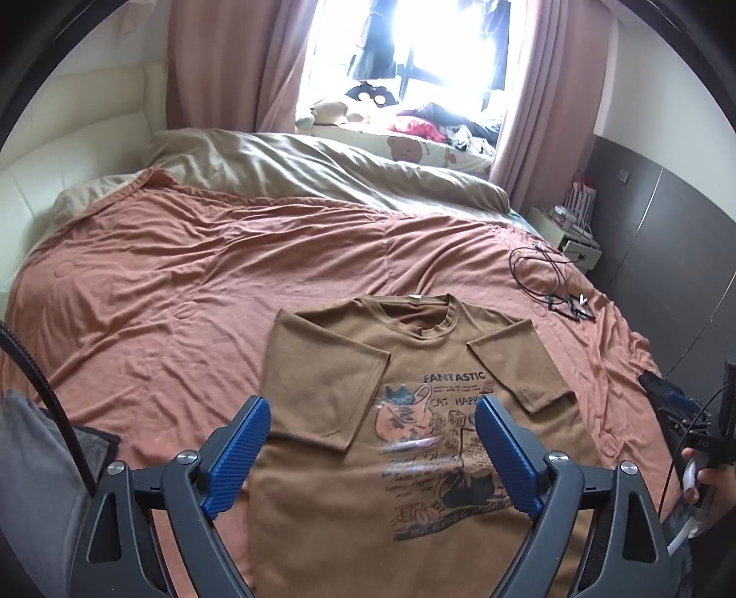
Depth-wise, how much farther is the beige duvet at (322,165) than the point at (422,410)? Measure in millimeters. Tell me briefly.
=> Just about 485 mm.
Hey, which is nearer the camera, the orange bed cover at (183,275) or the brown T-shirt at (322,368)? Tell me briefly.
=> the brown T-shirt
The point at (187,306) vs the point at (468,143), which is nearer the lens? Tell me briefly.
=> The point at (187,306) is closest.
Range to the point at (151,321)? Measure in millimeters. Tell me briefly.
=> Estimated at 401 mm.
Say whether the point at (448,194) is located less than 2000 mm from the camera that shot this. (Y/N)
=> Y.
